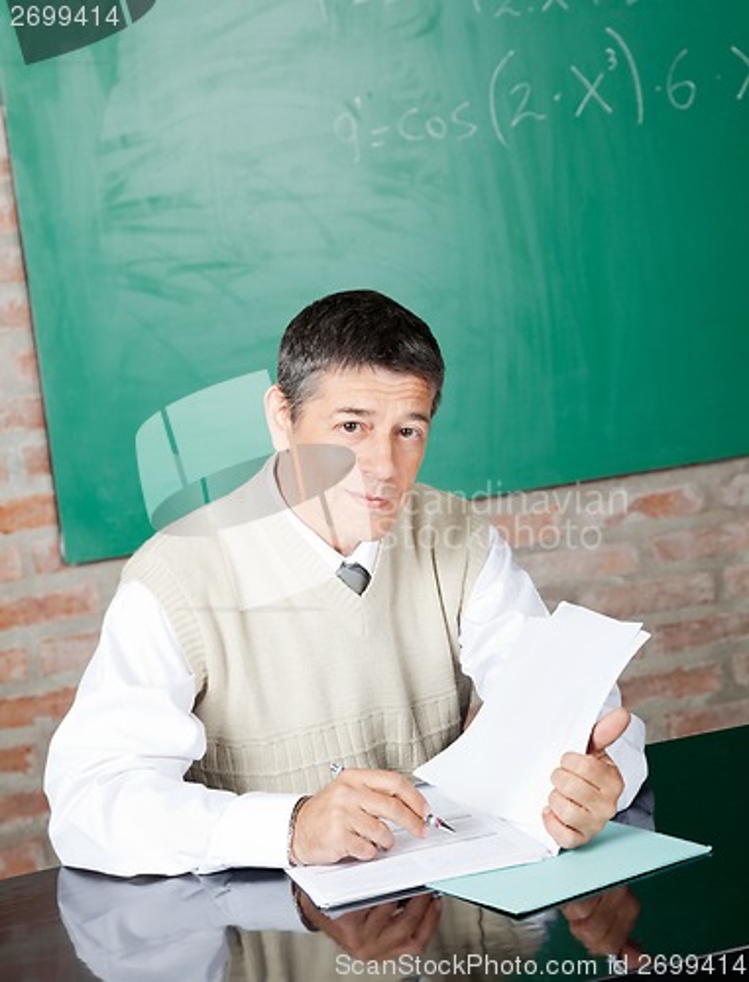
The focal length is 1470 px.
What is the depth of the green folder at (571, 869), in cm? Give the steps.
Edge pixels: (432, 887), (712, 850)
Real size: about 26.2 cm
Apparent size = sqrt((712 - 432)^2 + (887 - 850)^2) = 282 px
Depth = focal length * real size / apparent size = 1470 * 26.2 / 282 = 136.6 cm
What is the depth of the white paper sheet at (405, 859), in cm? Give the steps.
Edge pixels: (288, 874), (507, 822)
Real size: about 21.4 cm
Apparent size = sqrt((507 - 288)^2 + (874 - 822)^2) = 225 px
Depth = focal length * real size / apparent size = 1470 * 21.4 / 225 = 139.8 cm
